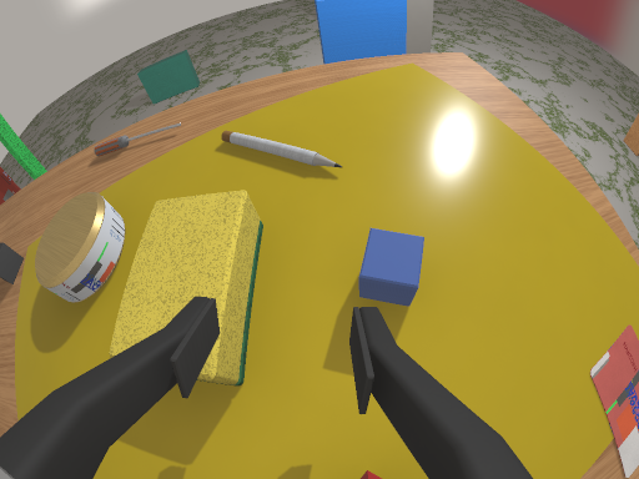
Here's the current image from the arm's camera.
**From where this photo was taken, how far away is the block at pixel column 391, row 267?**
About 0.122 m from the camera.

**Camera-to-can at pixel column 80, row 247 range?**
Estimated at 0.144 m.

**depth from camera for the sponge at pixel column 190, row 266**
I'd estimate 0.127 m.

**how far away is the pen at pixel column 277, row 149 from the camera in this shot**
Its depth is about 0.202 m.

